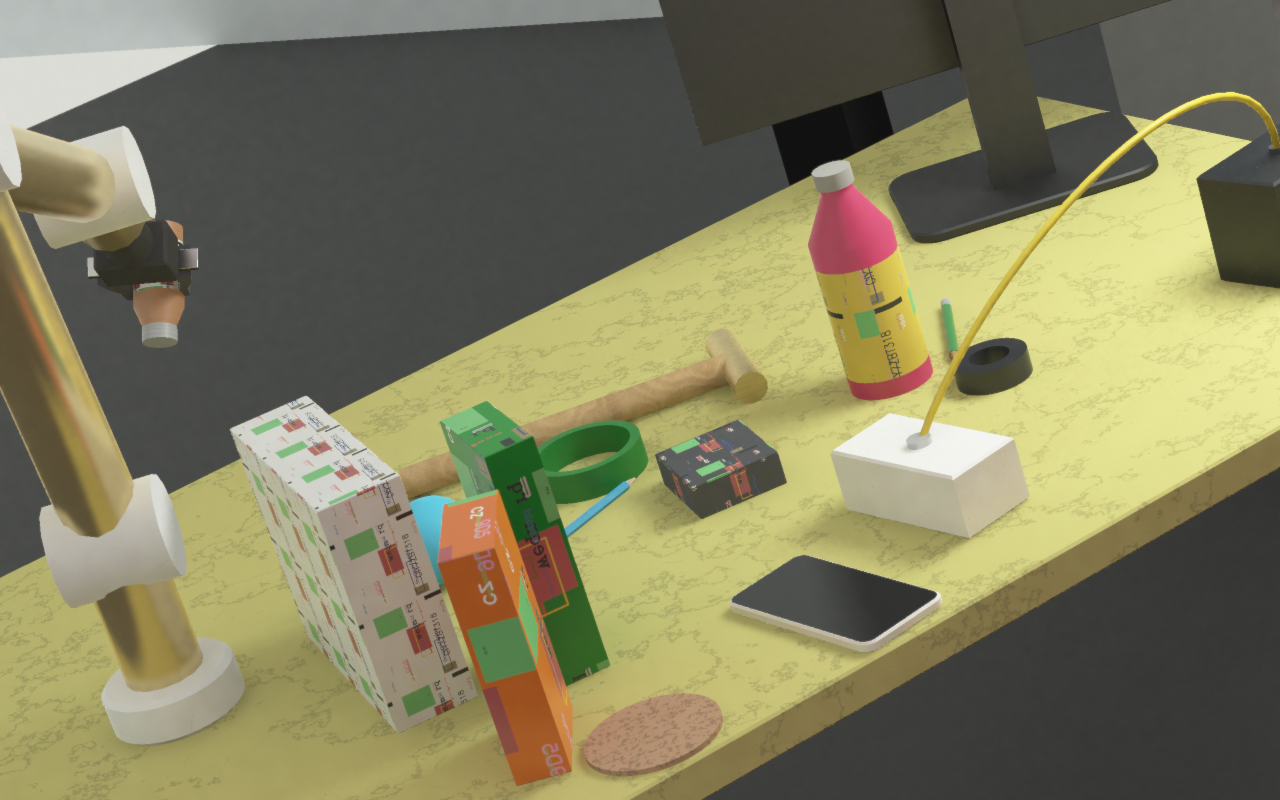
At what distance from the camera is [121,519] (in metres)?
2.325

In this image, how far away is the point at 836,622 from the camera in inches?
87.46

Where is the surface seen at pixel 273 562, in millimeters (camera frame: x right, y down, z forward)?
(-289, 128, 2613)

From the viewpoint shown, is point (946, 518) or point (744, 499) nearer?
point (946, 518)

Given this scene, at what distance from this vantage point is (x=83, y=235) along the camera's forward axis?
2.597m

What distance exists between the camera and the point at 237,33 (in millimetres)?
6907

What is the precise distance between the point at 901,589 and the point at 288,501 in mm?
428

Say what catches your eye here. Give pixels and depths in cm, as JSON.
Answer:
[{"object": "hammer", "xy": [624, 404], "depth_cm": 264.8}, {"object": "monitor", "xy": [896, 45], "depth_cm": 283.4}]

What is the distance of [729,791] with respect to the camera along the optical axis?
348.0cm

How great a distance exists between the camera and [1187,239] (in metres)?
2.666

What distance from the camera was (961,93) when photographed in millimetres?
5288

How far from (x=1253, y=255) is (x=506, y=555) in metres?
0.711

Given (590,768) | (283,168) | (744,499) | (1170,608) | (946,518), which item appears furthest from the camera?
(283,168)

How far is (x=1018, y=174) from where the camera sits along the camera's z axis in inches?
112.52

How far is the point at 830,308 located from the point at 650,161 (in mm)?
2912

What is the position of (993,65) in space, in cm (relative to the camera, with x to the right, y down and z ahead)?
(30.1, -28.5, 282.0)

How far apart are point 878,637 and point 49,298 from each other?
1.989 feet

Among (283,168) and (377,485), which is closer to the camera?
(377,485)
